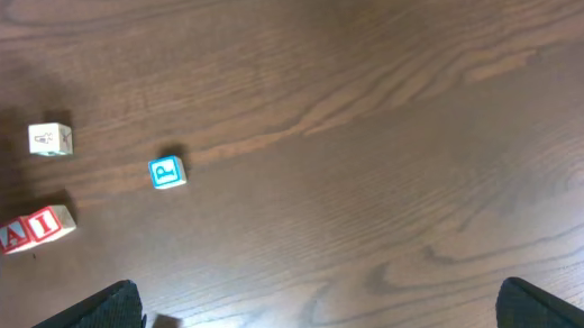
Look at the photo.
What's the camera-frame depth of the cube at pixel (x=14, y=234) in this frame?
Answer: 0.394 m
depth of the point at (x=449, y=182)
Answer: 0.459 m
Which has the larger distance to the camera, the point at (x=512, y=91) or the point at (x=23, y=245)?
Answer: the point at (x=512, y=91)
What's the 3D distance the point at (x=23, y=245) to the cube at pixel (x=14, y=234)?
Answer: 0.015 m
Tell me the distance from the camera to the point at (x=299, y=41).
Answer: 0.468 m
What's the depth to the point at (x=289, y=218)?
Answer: 0.443 m
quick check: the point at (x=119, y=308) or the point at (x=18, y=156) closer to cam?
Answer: the point at (x=119, y=308)
